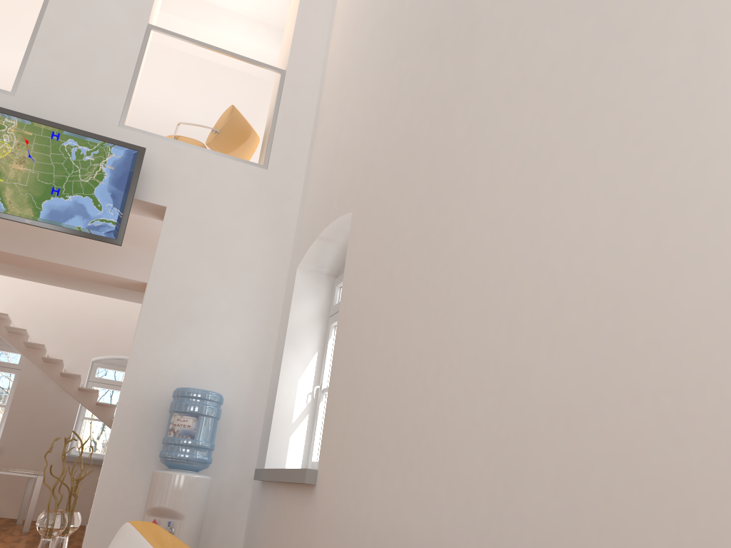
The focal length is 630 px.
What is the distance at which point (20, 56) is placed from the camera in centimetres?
524

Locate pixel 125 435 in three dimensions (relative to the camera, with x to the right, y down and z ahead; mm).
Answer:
(-1795, 1208, 4732)

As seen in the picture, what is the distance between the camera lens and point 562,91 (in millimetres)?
2114

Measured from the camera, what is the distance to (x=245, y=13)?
8.76 meters

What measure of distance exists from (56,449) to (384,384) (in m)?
9.05

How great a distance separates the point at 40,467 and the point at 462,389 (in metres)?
9.81

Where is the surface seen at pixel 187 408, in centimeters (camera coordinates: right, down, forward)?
(-128, 97, 455)

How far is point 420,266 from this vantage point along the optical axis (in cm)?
288

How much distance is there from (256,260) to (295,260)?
35 cm

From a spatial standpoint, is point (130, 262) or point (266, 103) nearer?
point (266, 103)

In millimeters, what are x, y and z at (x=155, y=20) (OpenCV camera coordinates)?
(-2132, -2574, 6420)

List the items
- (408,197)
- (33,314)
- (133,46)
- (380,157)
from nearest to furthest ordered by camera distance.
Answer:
(408,197) → (380,157) → (133,46) → (33,314)

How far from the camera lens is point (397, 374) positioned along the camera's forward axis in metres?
2.84

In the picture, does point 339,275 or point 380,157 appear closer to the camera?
point 380,157

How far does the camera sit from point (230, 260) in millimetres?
5413

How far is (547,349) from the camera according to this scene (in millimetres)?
1871

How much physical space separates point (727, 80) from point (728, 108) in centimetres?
8

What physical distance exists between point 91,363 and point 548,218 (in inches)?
417

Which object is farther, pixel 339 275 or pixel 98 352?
pixel 98 352

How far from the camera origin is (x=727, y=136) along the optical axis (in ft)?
4.71

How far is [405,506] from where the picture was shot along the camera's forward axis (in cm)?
248

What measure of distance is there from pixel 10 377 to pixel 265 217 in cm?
899

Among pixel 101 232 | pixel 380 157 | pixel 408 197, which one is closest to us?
pixel 408 197
